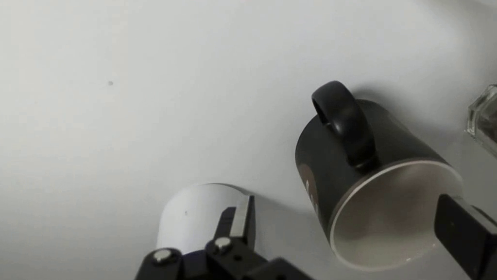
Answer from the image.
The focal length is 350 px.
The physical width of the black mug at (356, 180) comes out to 0.083 metres.
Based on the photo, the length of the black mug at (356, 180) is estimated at 0.116 metres.
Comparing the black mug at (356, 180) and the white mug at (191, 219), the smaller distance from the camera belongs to the black mug.
